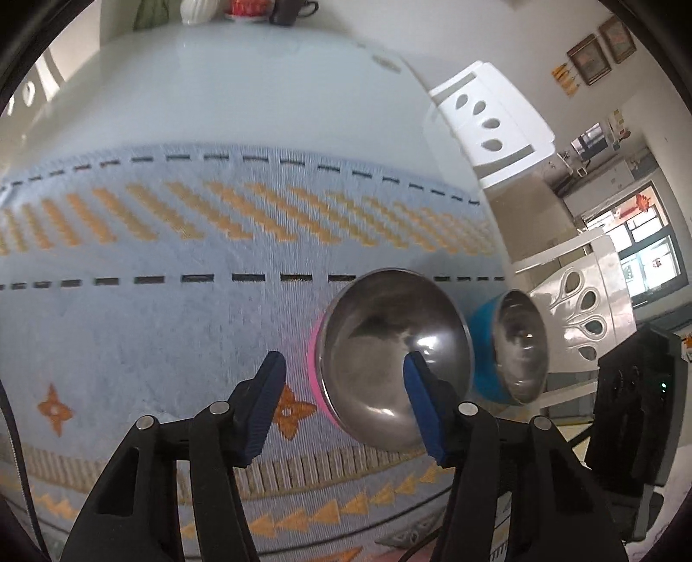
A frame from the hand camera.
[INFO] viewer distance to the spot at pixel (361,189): 27.2 cm
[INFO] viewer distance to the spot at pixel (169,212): 18.1 cm
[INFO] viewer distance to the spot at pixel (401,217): 28.3 cm
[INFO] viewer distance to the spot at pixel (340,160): 27.6 cm
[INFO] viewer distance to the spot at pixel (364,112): 33.6 cm
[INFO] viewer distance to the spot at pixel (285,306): 20.0 cm
